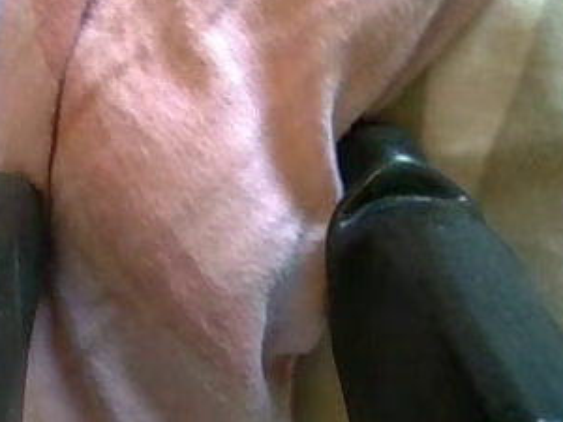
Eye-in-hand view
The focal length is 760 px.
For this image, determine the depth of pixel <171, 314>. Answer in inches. 3.3
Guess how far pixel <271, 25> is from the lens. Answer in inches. 3.3
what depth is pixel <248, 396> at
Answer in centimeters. 8.9
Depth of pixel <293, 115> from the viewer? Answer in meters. 0.083
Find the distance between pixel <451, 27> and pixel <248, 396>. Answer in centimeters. 5.0
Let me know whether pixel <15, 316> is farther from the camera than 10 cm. No.
